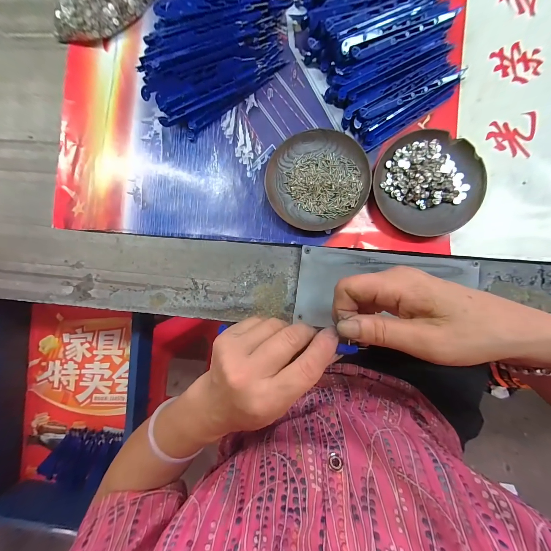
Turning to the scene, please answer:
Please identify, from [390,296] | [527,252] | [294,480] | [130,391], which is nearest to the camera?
[390,296]

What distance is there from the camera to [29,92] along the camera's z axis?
0.33 m

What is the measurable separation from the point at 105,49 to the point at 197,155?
0.649ft

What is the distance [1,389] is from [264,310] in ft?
1.78

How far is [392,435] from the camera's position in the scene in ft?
0.77

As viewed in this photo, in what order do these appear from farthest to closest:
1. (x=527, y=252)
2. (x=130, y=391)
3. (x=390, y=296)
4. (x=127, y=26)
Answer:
(x=130, y=391) > (x=127, y=26) > (x=527, y=252) > (x=390, y=296)

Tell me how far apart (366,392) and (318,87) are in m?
0.40

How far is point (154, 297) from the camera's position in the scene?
30.3 cm

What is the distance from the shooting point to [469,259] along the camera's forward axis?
26.6 centimetres

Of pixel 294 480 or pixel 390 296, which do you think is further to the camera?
pixel 294 480

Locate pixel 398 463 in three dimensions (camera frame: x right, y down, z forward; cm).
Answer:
(10.9, 16.6, 21.0)

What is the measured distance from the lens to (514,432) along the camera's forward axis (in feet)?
2.81

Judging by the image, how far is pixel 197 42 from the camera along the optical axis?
266 millimetres

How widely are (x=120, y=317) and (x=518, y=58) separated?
709 mm

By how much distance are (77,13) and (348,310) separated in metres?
0.48

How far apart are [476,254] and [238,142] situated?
30.8cm

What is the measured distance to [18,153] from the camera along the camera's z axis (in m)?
0.33

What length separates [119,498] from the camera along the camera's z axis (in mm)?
233

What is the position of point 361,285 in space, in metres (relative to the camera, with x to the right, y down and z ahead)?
(0.061, 0.007, 0.169)

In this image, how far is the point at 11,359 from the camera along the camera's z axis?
0.45m

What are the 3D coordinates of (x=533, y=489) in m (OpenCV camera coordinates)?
(0.907, 0.752, 0.834)

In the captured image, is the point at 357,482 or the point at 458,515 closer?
the point at 458,515

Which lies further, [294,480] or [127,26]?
[127,26]
